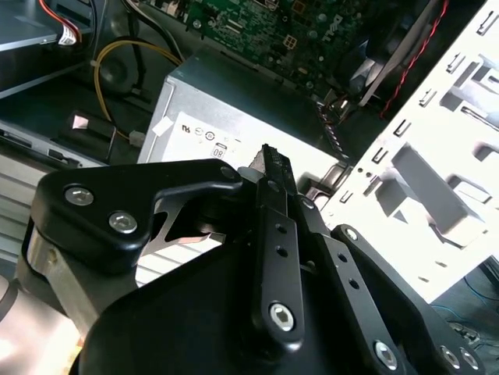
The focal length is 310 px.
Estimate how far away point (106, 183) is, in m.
0.09
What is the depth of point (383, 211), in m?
0.44
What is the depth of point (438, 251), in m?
0.47
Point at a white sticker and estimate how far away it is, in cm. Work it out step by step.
Location: (164, 125)
Edge pixels: (155, 133), (169, 119)
Size in the image = sqrt((169 - 155)^2 + (133 - 119)^2) = 20 px
True size ≈ 1.4 cm
Distance from the camera = focal length * true size / size in the image = 310 * 1.4 / 20 = 21.7 cm
